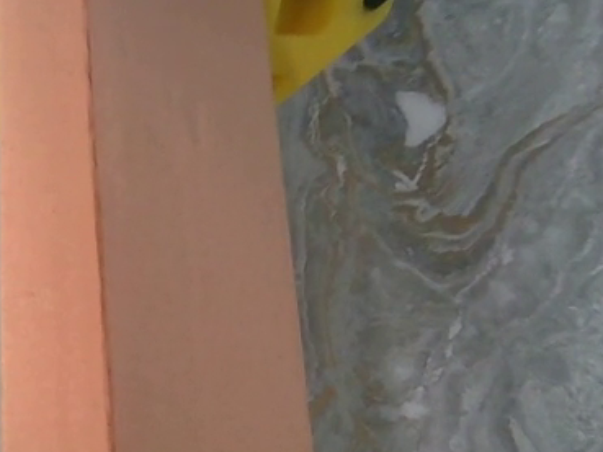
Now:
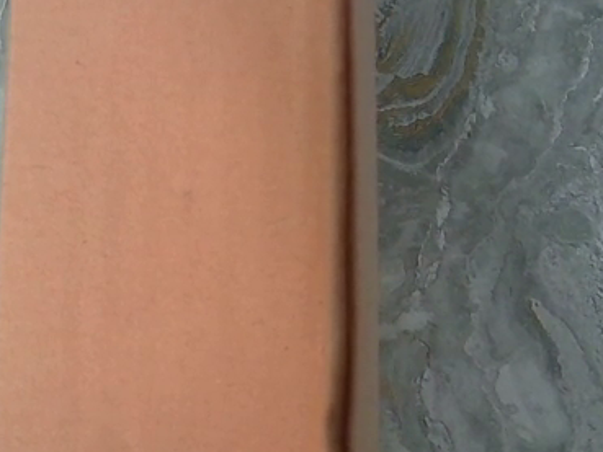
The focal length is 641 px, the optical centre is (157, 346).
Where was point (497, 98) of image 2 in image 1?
[516, 251]
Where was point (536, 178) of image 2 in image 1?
[534, 322]
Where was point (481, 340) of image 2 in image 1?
[463, 440]
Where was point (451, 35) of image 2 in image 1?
[491, 192]
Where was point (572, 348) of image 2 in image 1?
out of view
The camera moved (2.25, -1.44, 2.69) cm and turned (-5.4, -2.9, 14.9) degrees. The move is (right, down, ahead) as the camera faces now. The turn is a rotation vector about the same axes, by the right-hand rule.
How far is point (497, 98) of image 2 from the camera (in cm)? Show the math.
Same point in image 1: (516, 251)
Lens distortion: small
With the camera's turn undone = (516, 251) rotated by (5.4, 2.9, -14.9) degrees = (523, 86)
Shift in x = 523 - 497 = 26 px
Pixels from centre = 523 - 157 = 366 px
Depth = (focal length × move right - pixels from centre × move ahead) / shift = (641 × 2.25 - 366 × 2.69) / 26 = (1442.25 - 984.54) / 26 = 457.71 / 26 = 17.6 cm
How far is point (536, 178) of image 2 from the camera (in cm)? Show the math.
Same point in image 1: (534, 322)
Lens distortion: small
With the camera's turn undone = (534, 322) rotated by (5.4, 2.9, -14.9) degrees = (557, 155)
Shift in y = 155 - 178 = -23 px
Pixels from centre = 155 - 346 = -191 px
Depth = (focal length × move down - pixels from centre × move ahead) / shift = (641 × (-1.44) - (-191) × 2.69) / (-23) = (-923.04 - (-513.79)) / (-23) = -409.25 / (-23) = 17.8 cm
